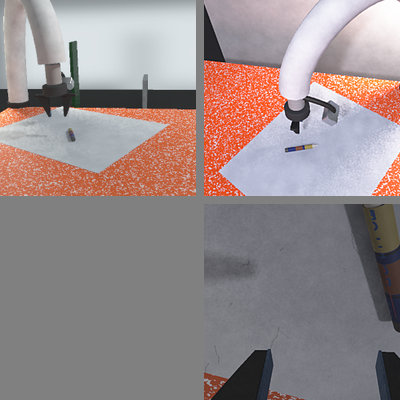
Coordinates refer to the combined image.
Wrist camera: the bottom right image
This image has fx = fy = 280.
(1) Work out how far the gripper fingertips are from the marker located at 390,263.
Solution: roughly 59 mm
